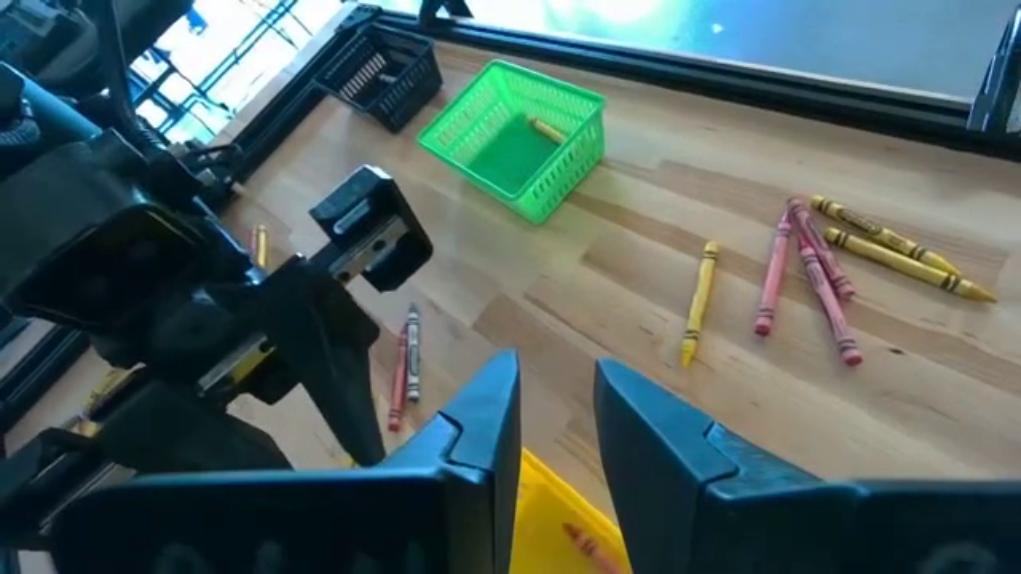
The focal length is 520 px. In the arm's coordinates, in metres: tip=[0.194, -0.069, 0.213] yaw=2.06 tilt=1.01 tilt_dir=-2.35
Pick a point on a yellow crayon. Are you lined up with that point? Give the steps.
Yellow crayon: at (887, 257)
Going straight down, the gripper lands at: (719, 528)
Error right in the picture ≈ 0.127 m
Error up in the picture ≈ 0.141 m
Picture right, in the arm's axes = (cos(yaw), sin(yaw)) = (cos(2.06), sin(2.06)) = (-0.470, 0.883)
Picture up, in the arm's axes = (-sin(yaw), cos(yaw)) = (-0.883, -0.470)
Move = error right × picture right + error up × picture up = 0.127 × (-0.470, 0.883) + 0.141 × (-0.883, -0.470) = (-0.184, 0.046) m
New position = tip + move = (0.194, -0.069) + (-0.184, 0.046) = (0.010, -0.023) m
Length of the move = √((-0.184)² + 0.046²) = 0.190 m
Lined up (within 0.02 m)? 0.190 ≥ 0.02, so no
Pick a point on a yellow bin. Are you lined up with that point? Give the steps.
Yellow bin: at (551, 504)
Going straight down, the gripper lands at: (719, 528)
Error right in the picture ≈ -0.095 m
Error up in the picture ≈ 0.018 m
Picture right, in the arm's axes = (cos(yaw), sin(yaw)) = (cos(2.06), sin(2.06)) = (-0.470, 0.883)
Picture up, in the arm's axes = (-sin(yaw), cos(yaw)) = (-0.883, -0.470)
Move = error right × picture right + error up × picture up = -0.095 × (-0.470, 0.883) + 0.018 × (-0.883, -0.470) = (0.029, -0.092) m
New position = tip + move = (0.194, -0.069) + (0.029, -0.092) = (0.223, -0.161) m
Length of the move = √(0.029² + (-0.092)²) = 0.096 m
Lined up (within 0.02 m)? 0.096 ≥ 0.02, so no
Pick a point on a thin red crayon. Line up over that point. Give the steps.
Thin red crayon: at (831, 305)
Going straight down, the gripper lands at: (719, 528)
Error right in the picture ≈ 0.090 m
Error up in the picture ≈ 0.115 m
Picture right, in the arm's axes = (cos(yaw), sin(yaw)) = (cos(2.06), sin(2.06)) = (-0.470, 0.883)
Picture up, in the arm's axes = (-sin(yaw), cos(yaw)) = (-0.883, -0.470)
Move = error right × picture right + error up × picture up = 0.090 × (-0.470, 0.883) + 0.115 × (-0.883, -0.470) = (-0.144, 0.025) m
New position = tip + move = (0.194, -0.069) + (-0.144, 0.025) = (0.050, -0.044) m
Length of the move = √((-0.144)² + 0.025²) = 0.146 m
Lined up to begin with (within 0.02 m)? 0.146 ≥ 0.02, so no
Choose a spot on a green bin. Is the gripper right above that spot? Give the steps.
Green bin: at (495, 153)
Going straight down, the gripper lands at: (719, 528)
Error right in the picture ≈ -0.140 m
Error up in the picture ≈ 0.344 m
Picture right, in the arm's axes = (cos(yaw), sin(yaw)) = (cos(2.06), sin(2.06)) = (-0.470, 0.883)
Picture up, in the arm's axes = (-sin(yaw), cos(yaw)) = (-0.883, -0.470)
Move = error right × picture right + error up × picture up = -0.140 × (-0.470, 0.883) + 0.344 × (-0.883, -0.470) = (-0.238, -0.285) m
New position = tip + move = (0.194, -0.069) + (-0.238, -0.285) = (-0.044, -0.354) m
Length of the move = √((-0.238)² + (-0.285)²) = 0.371 m
Lined up (within 0.02 m)? 0.371 ≥ 0.02, so no
